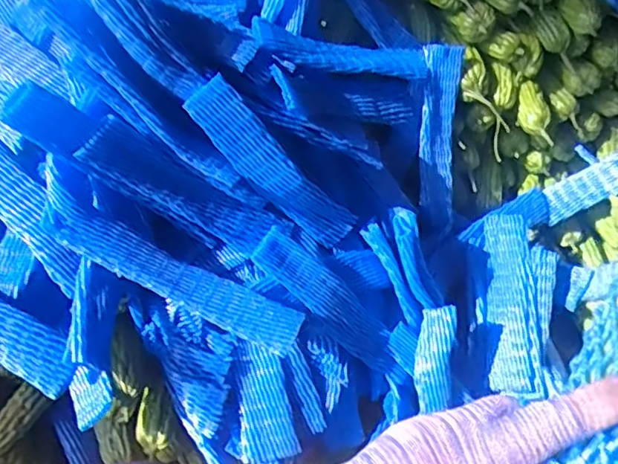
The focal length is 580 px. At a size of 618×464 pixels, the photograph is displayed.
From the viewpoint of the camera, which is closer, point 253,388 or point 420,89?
point 253,388

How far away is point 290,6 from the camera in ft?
2.396

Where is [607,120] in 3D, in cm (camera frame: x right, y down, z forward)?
(47.8, -17.8, 92.4)

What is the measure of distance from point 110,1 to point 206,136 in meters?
0.156

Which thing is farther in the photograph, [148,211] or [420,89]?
[420,89]

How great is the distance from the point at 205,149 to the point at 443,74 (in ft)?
1.226

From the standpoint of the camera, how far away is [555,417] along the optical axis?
0.261 metres

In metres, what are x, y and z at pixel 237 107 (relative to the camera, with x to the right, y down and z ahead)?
(-0.073, -0.126, 0.586)

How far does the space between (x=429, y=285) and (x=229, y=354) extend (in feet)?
0.850

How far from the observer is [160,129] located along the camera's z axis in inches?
22.76

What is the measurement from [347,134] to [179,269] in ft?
0.867

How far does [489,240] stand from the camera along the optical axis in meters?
0.799

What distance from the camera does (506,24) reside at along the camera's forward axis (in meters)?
0.830

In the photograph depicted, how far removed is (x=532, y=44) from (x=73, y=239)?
662 millimetres

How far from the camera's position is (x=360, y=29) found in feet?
2.602

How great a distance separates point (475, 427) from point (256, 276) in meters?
0.390

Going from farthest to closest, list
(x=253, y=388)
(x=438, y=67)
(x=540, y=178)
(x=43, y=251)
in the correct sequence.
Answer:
(x=540, y=178) → (x=438, y=67) → (x=253, y=388) → (x=43, y=251)

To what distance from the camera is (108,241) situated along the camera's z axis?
0.554 metres

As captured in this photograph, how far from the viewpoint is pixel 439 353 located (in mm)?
668

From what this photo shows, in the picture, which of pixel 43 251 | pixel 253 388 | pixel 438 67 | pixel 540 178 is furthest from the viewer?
pixel 540 178

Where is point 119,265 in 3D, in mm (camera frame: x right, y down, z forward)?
(-182, 32, 554)

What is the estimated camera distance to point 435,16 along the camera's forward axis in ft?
2.844

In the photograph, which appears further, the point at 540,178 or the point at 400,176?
the point at 540,178
